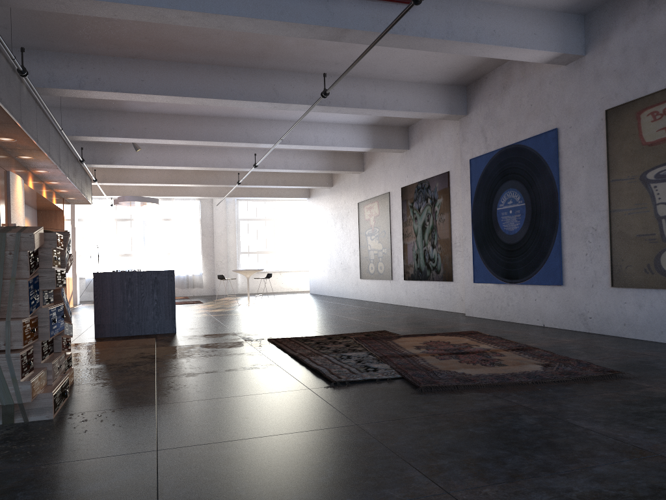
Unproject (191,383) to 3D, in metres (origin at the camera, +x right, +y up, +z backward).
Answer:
(-1.38, -1.00, -4.78)

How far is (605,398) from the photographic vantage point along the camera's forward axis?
3.81m

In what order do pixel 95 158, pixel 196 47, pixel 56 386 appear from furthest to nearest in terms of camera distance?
pixel 95 158, pixel 196 47, pixel 56 386

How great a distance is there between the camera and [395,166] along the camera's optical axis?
1345 centimetres

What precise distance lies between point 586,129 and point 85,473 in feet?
21.9

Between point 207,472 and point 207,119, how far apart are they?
31.8 feet

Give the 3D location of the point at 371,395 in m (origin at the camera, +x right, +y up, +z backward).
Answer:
(0.10, -0.95, -4.11)

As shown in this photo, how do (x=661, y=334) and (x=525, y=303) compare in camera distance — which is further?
(x=525, y=303)

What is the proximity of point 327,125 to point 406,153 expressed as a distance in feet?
6.35

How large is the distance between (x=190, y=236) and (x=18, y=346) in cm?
1914

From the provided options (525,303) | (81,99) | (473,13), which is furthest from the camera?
(81,99)

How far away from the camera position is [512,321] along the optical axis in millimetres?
8831

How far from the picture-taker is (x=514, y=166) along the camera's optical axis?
28.4 ft

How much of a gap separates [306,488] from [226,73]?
7.44 meters

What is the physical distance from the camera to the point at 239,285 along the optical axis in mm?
22878

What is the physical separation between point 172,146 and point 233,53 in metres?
6.36

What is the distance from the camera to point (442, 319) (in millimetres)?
9623

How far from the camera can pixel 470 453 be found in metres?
2.79

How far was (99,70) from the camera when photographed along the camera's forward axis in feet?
26.2

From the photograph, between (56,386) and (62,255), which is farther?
(62,255)

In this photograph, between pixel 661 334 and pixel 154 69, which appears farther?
pixel 154 69

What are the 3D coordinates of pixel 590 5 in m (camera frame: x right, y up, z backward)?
(2.79, 3.09, -6.92)

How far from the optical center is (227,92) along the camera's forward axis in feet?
28.2
